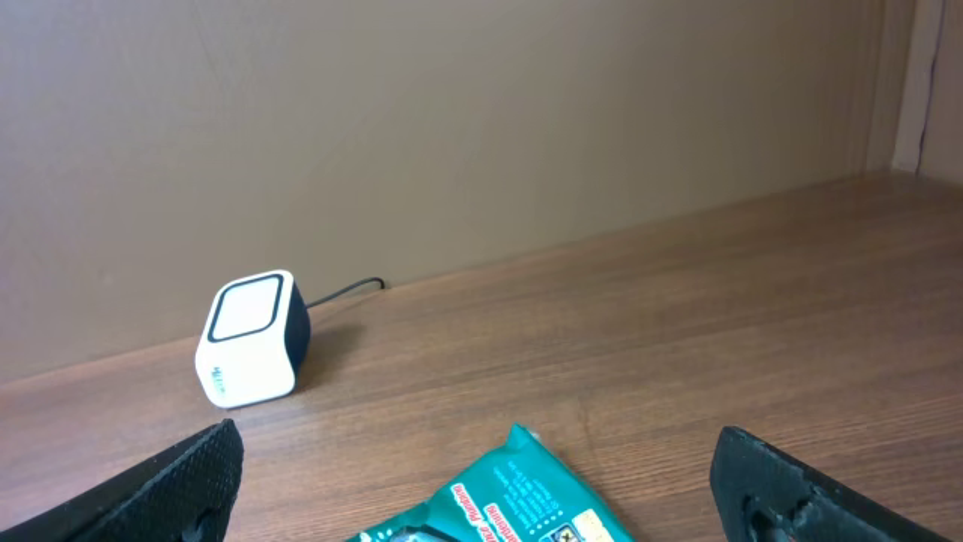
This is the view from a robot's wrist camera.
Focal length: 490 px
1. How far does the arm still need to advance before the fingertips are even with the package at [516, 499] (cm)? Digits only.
12.0
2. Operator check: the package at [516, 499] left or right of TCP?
right
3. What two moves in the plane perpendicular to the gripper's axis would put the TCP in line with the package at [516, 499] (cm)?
right 2.1 / down 15.6
